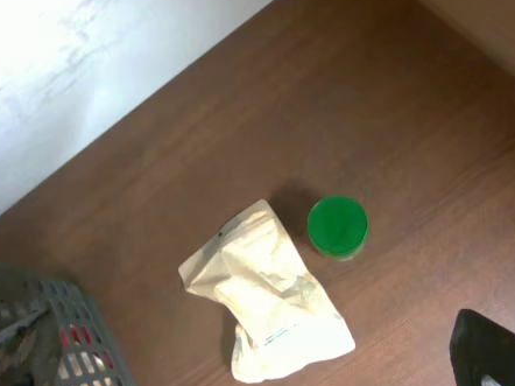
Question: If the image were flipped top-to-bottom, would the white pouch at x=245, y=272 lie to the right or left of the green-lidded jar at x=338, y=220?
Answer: left

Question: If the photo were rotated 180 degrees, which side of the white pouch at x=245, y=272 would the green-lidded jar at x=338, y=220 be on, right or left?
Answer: left

